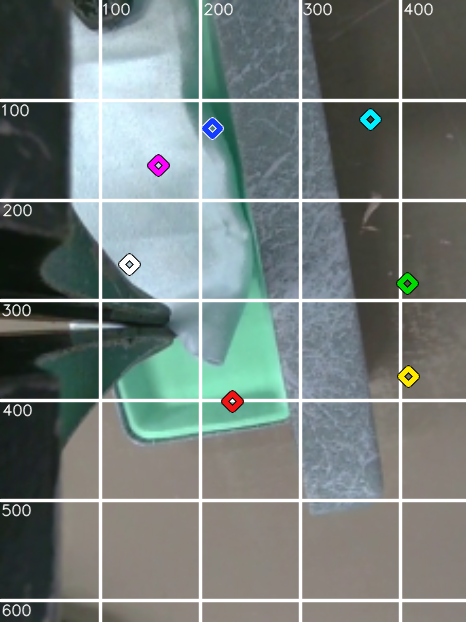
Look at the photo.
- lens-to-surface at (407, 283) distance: 166 millimeters
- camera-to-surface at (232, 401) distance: 194 millimeters
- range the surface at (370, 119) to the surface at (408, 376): 88 millimeters
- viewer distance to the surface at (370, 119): 161 millimeters
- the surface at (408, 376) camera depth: 172 millimeters
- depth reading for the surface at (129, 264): 162 millimeters
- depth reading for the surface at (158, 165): 159 millimeters
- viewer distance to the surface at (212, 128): 153 millimeters
